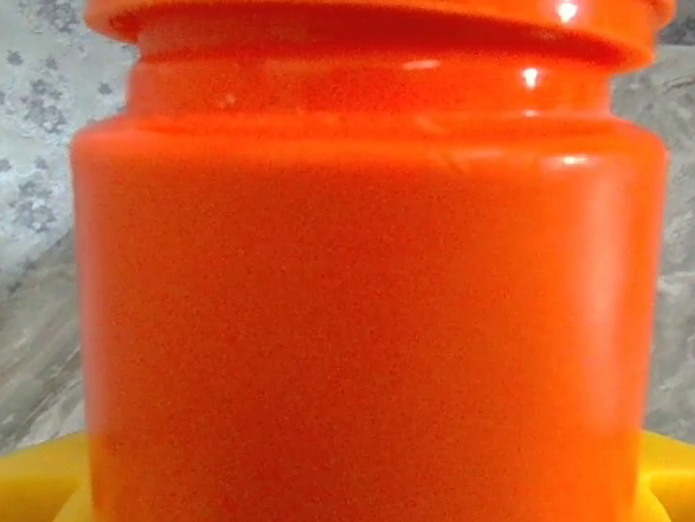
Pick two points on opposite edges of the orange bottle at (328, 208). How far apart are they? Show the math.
Actual span ≈ 4.9 cm
Endpoints: (76, 208), (660, 208)
Span in the image = 660 - 76 = 584 px
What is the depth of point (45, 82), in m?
0.532
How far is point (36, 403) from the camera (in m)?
0.414
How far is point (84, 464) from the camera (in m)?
0.071
